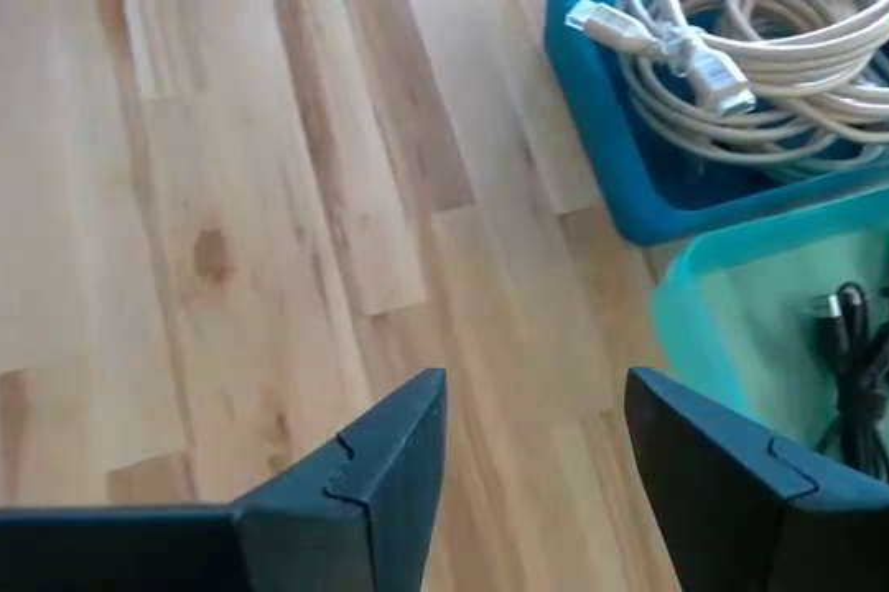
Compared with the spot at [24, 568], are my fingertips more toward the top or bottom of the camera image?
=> The fingertips are nearer the top of the camera image than the spot at [24, 568].
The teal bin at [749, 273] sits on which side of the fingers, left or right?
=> The teal bin at [749, 273]? right.
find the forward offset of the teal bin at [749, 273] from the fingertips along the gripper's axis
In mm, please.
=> Around 219 mm to go.
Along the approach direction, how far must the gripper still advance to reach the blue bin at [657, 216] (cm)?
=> Estimated 17.3 cm.
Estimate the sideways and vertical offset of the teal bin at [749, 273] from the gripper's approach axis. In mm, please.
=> It's 148 mm to the right and 48 mm down in the gripper's frame.
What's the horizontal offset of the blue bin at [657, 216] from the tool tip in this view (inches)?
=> Probably 2.8 in to the right.
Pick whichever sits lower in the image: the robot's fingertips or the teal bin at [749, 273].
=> In the image, the robot's fingertips appear lower than the teal bin at [749, 273].
